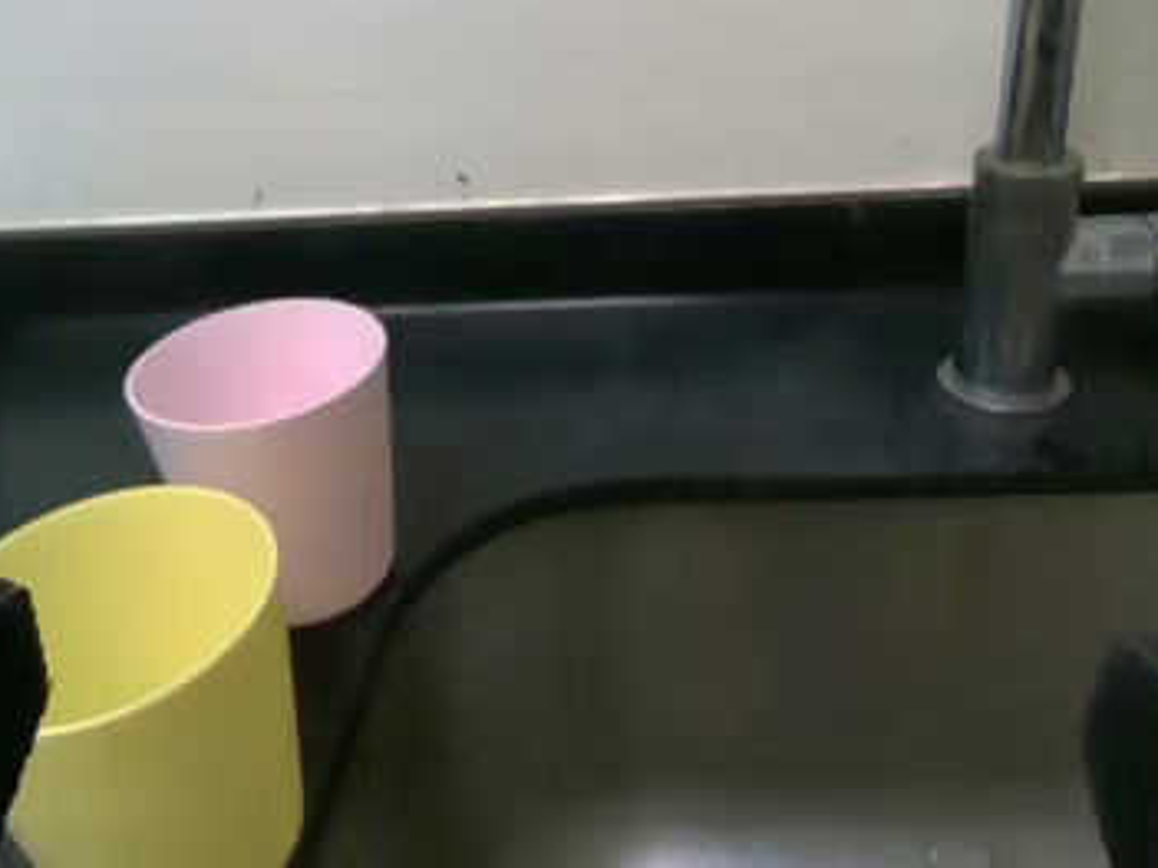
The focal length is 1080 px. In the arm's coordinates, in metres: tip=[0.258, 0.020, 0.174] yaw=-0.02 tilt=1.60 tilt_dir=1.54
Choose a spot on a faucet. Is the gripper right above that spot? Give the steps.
Faucet: pixel (1047, 255)
Where the gripper would land: below the image
Error right in the image ≈ 0.162 m
Error up in the image ≈ 0.290 m
Image right, in the arm's axes = (cos(yaw), sin(yaw)) = (cos(-0.02), sin(-0.02)) = (1.000, -0.020)
Image up, in the arm's axes = (-sin(yaw), cos(yaw)) = (0.020, 1.000)
Move = error right × image right + error up × image up = 0.162 × (1.000, -0.020) + 0.290 × (0.020, 1.000) = (0.168, 0.287) m
Goal = tip + move = (0.258, 0.020) + (0.168, 0.287) = (0.426, 0.307) m
Length of the move = √(0.168² + 0.287²) = 0.333 m
Lined up (within 0.02 m)? 0.333 ≥ 0.02, so no
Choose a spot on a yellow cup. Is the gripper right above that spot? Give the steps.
Yellow cup: pixel (160, 783)
Where the gripper would land: below the image
Error right in the image ≈ -0.090 m
Error up in the image ≈ 0.070 m
Image right, in the arm's axes = (cos(yaw), sin(yaw)) = (cos(-0.02), sin(-0.02)) = (1.000, -0.020)
Image up, in the arm's axes = (-sin(yaw), cos(yaw)) = (0.020, 1.000)
Move = error right × image right + error up × image up = -0.090 × (1.000, -0.020) + 0.070 × (0.020, 1.000) = (-0.089, 0.072) m
Goal = tip + move = (0.258, 0.020) + (-0.089, 0.072) = (0.169, 0.092) m
Length of the move = √((-0.089)² + 0.072²) = 0.114 m
Lined up (within 0.02 m)? 0.114 ≥ 0.02, so no
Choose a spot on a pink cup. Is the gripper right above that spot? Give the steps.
Pink cup: pixel (255, 387)
Where the gripper would land: below the image
Error right in the image ≈ -0.114 m
Error up in the image ≈ 0.224 m
Image right, in the arm's axes = (cos(yaw), sin(yaw)) = (cos(-0.02), sin(-0.02)) = (1.000, -0.020)
Image up, in the arm's axes = (-sin(yaw), cos(yaw)) = (0.020, 1.000)
Move = error right × image right + error up × image up = -0.114 × (1.000, -0.020) + 0.224 × (0.020, 1.000) = (-0.110, 0.226) m
Goal = tip + move = (0.258, 0.020) + (-0.110, 0.226) = (0.148, 0.246) m
Length of the move = √((-0.110)² + 0.226²) = 0.251 m
Lined up (within 0.02 m)? 0.251 ≥ 0.02, so no
